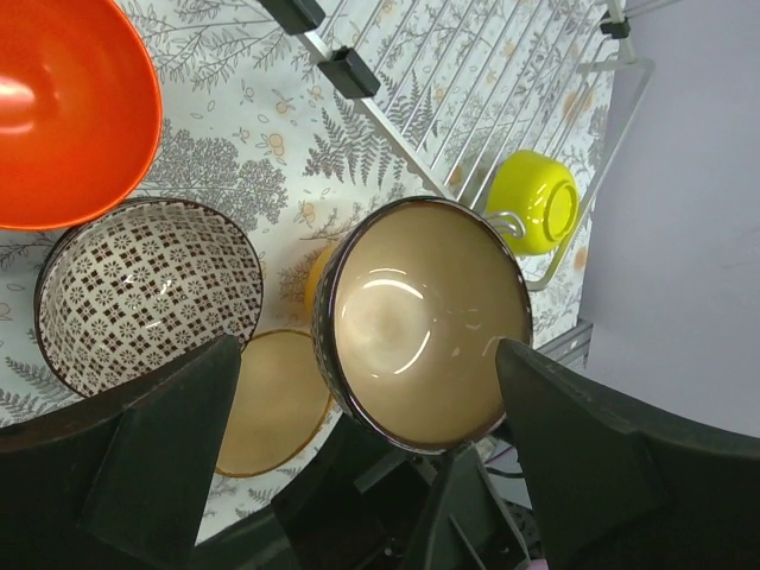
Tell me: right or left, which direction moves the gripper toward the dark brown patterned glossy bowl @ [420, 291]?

right

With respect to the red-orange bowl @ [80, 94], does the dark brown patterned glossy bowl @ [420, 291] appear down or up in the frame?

down

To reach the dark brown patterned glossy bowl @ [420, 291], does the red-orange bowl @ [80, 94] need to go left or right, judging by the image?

right

